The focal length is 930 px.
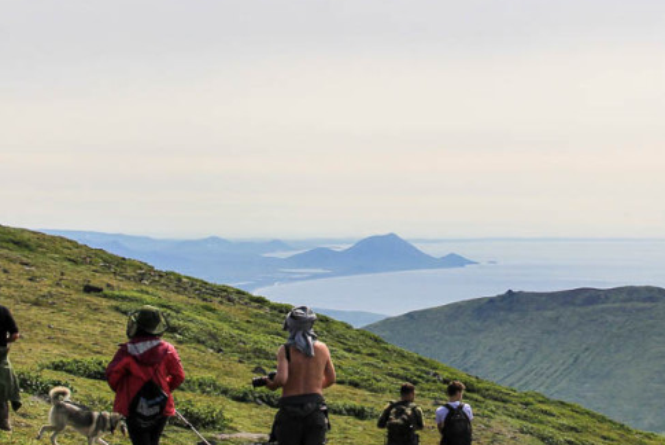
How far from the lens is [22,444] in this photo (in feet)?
68.6

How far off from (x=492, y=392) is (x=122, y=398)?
195 feet

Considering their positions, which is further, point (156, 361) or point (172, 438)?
point (172, 438)

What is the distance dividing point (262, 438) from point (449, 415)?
981 centimetres

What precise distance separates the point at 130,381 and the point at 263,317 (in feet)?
188

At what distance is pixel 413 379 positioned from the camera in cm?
6329

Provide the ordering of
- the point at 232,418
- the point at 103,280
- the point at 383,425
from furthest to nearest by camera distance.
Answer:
the point at 103,280
the point at 232,418
the point at 383,425

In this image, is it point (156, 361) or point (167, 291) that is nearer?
point (156, 361)

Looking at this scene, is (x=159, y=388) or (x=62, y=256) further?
(x=62, y=256)

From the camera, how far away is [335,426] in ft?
125

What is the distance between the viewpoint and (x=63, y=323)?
4906 centimetres

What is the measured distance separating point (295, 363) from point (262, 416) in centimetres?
1953

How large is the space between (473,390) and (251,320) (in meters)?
17.5

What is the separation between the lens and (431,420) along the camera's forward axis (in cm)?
4734

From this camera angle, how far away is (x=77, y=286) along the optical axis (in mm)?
63381

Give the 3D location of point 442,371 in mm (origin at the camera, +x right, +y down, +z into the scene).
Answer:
(9105, 12322, 76248)

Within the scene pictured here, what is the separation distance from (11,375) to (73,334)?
79.5ft

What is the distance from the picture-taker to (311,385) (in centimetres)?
1765

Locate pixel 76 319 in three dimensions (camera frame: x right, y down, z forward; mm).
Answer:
(-13481, 5175, 51355)

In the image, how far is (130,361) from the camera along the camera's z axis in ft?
55.0

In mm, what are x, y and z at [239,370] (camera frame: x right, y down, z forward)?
(-4567, 7399, 47334)

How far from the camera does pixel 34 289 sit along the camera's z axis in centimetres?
5881

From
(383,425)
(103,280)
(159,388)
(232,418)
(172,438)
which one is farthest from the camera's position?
(103,280)
